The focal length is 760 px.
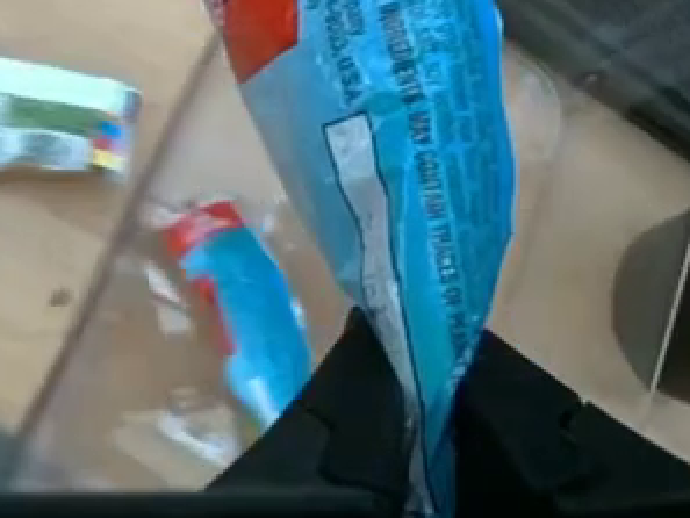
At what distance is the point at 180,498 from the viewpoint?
36mm

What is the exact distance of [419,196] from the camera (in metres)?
0.080

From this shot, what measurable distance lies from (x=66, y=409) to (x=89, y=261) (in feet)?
0.166

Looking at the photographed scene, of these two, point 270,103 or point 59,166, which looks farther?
point 59,166

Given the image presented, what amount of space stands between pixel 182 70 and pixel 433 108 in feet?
0.713

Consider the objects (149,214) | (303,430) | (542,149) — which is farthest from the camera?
(542,149)

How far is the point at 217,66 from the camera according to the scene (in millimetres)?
282

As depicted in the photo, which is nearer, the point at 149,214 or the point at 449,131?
the point at 449,131

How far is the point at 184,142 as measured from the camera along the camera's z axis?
276mm

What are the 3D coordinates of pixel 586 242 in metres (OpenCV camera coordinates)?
(0.109, -0.008, 0.339)

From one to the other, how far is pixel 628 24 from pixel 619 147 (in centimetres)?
6.9

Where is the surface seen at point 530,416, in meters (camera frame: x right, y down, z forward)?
(0.018, 0.015, 0.072)

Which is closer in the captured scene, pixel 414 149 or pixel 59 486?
pixel 414 149

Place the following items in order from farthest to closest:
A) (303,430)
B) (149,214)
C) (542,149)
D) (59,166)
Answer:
(542,149)
(149,214)
(59,166)
(303,430)

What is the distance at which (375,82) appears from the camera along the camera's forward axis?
0.078 m

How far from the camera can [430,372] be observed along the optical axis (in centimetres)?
8.3

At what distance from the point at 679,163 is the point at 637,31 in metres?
0.090

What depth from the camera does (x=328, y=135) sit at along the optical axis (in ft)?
0.269

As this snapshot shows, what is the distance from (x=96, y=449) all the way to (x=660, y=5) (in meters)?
0.262

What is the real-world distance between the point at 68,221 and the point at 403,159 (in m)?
0.208

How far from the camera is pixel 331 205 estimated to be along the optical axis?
0.085m

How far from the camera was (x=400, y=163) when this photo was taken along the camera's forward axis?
0.080m

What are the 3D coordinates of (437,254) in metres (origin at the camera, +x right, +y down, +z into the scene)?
(0.010, -0.001, 0.082)
